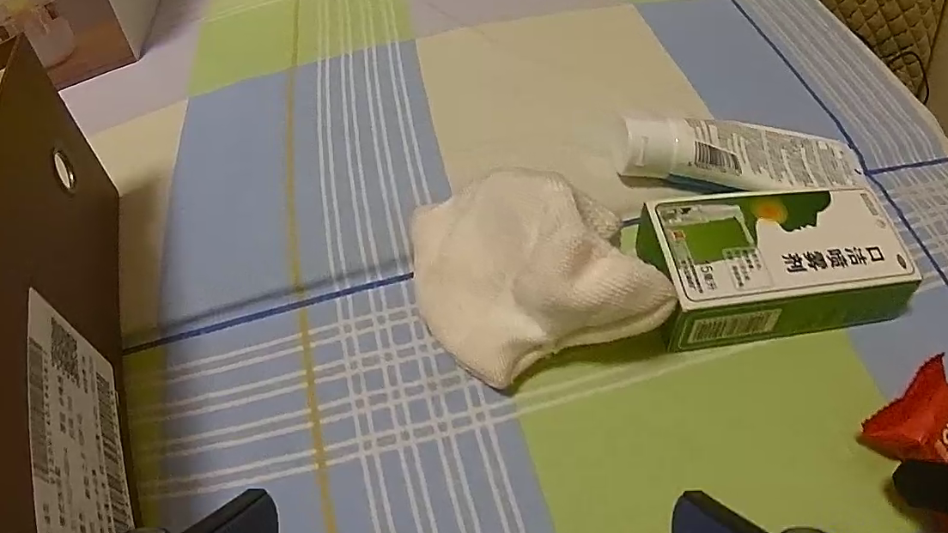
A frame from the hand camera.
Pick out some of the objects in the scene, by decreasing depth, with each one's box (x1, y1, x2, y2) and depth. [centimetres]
- white tube: [618, 117, 862, 191]; 25.8 cm
- green milk carton box: [635, 186, 921, 351]; 22.0 cm
- white cloth: [410, 169, 676, 389]; 21.5 cm

